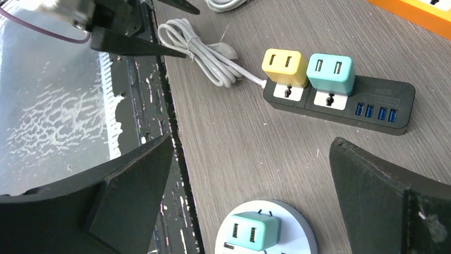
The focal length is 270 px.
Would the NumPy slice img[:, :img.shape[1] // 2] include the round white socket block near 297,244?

No.

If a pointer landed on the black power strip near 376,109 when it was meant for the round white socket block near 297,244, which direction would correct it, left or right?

Left.

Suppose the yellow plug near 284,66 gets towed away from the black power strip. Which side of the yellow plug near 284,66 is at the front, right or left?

Left.

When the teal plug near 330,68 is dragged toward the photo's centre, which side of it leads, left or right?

Left.

